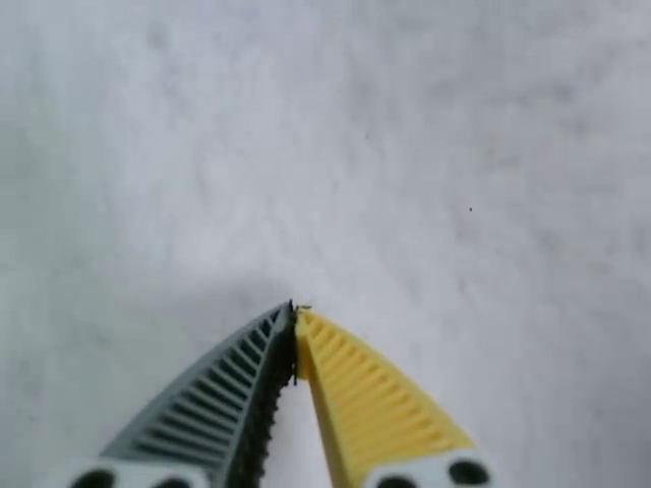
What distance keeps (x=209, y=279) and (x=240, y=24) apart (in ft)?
0.26

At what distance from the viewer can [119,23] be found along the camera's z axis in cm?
14.3

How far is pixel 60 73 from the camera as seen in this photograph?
14.2 cm

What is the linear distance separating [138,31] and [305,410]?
124 mm

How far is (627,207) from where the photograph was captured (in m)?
0.13

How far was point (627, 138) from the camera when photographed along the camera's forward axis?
136 millimetres

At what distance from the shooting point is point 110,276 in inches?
5.35

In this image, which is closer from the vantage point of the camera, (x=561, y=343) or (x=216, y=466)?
(x=216, y=466)

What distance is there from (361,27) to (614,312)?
111 millimetres

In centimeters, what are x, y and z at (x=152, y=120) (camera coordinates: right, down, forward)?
(-5.0, -3.6, 14.0)

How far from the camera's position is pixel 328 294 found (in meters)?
0.13

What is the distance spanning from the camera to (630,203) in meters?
0.13

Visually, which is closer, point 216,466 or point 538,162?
point 216,466

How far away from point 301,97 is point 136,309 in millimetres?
79

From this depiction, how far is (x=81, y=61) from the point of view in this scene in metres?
0.14

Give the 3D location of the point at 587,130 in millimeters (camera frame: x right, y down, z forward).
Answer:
(79, -32, 136)

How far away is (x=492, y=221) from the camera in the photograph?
0.442 feet

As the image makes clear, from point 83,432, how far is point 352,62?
0.13 metres

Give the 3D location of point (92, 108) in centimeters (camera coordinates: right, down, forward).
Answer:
(-6.8, -3.9, 14.1)

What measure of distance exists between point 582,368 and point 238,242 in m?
0.10
